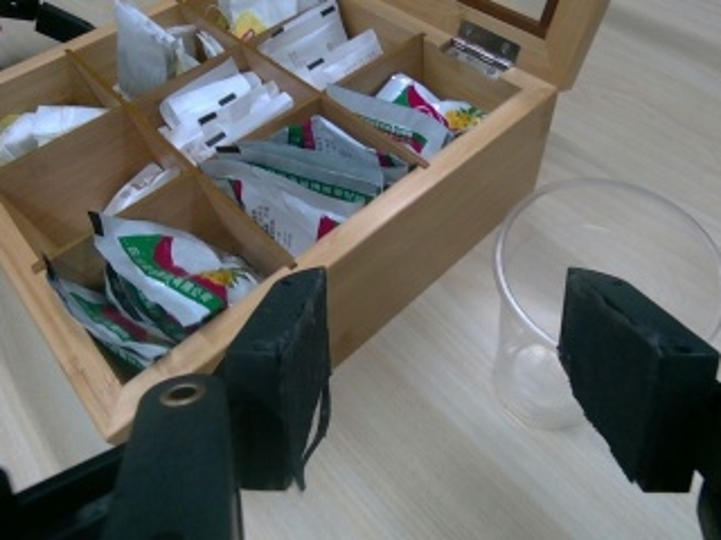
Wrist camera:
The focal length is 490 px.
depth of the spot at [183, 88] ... 26.2 centimeters.
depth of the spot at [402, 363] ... 23.5 centimeters.
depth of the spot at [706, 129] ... 29.7 centimeters.
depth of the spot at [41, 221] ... 25.6 centimeters.
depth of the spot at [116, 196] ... 26.6 centimeters.
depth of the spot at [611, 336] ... 7.8 centimeters.
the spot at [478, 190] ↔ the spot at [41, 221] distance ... 21.6 centimeters.
